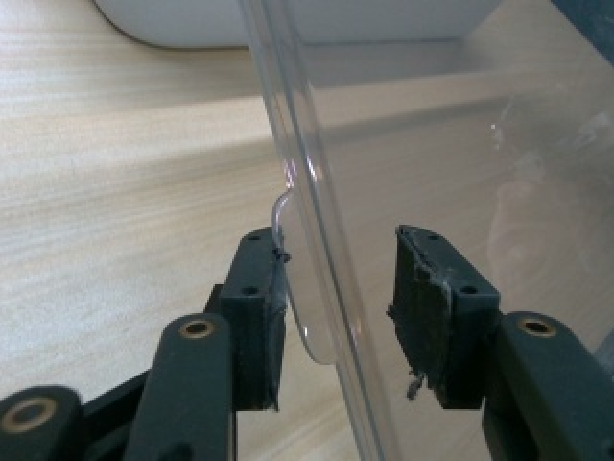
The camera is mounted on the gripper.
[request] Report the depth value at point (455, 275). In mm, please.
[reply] Roughly 77 millimeters.
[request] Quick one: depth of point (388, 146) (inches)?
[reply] Roughly 5.9 inches.
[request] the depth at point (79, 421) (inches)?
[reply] Roughly 2.2 inches.
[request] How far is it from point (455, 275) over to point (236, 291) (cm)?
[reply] Roughly 4.0 centimeters.
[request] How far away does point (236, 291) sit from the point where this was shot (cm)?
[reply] Roughly 7.4 centimeters.
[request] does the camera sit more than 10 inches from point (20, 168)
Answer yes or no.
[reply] No.
